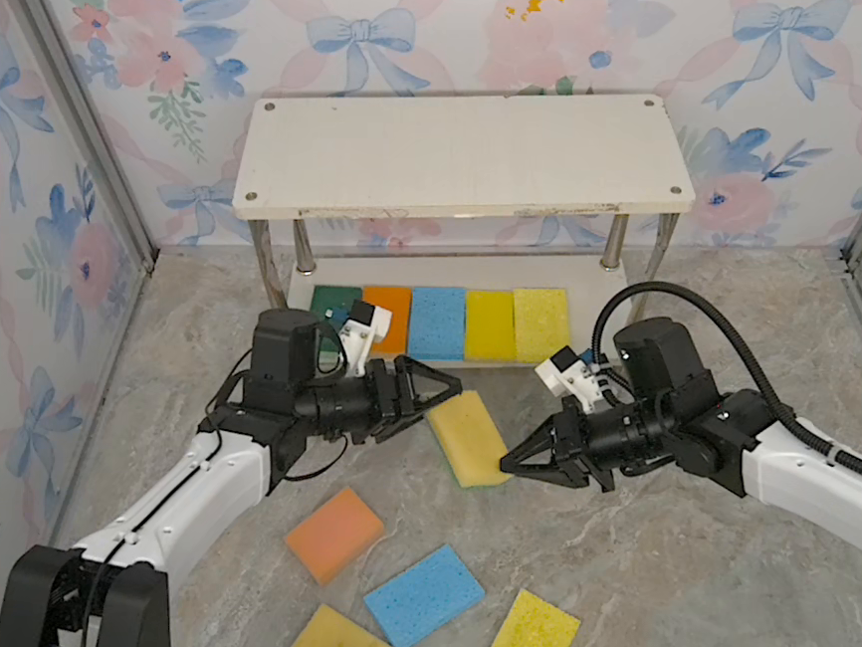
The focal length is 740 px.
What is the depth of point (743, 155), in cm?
112.9
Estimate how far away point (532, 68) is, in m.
1.02
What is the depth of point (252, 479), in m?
0.61
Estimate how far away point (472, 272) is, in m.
1.13
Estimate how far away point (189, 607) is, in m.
0.87
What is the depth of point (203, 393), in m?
1.06
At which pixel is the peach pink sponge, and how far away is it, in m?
(332, 538), 0.909 m
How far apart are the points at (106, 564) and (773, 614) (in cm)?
73.9
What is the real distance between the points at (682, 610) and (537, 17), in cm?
75.6
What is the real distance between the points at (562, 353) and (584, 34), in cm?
45.7
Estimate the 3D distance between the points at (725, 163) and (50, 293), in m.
0.98
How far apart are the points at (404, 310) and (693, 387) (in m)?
0.48
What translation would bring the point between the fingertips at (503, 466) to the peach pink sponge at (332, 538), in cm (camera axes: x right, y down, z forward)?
-20.0, 11.3, 13.9
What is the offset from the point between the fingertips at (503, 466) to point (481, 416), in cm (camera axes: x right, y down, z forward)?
-2.2, -4.7, 3.6
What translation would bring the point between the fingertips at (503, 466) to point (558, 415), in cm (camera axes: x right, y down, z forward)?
5.4, -5.6, -2.5
